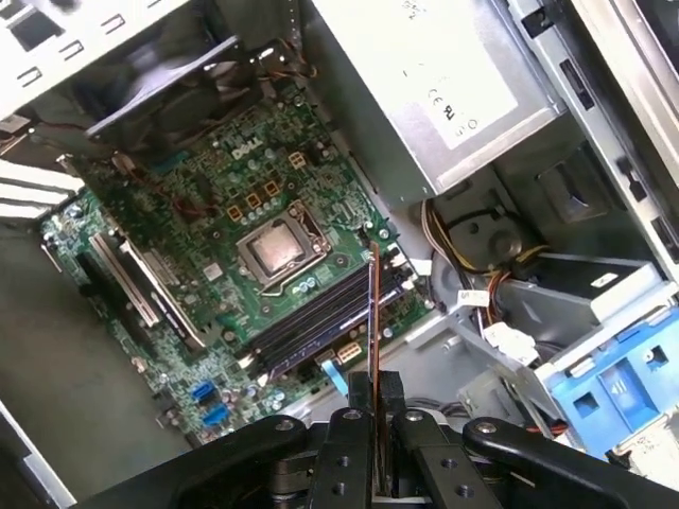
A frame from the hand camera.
Of the point at [568, 210] and the point at [51, 17], the lower depth value goes to the point at [51, 17].
Between the point at [46, 88] and the point at [138, 323], the nearer to the camera turns out to be the point at [46, 88].
When the point at [406, 69] and the point at [46, 163] are compared by distance to the camera, the closer is the point at [406, 69].
In camera coordinates, the point at [46, 320] has a depth of 29.7 centimetres.
Straight-line distance, the point at [406, 69] to the point at [46, 88]: 16.9 centimetres.
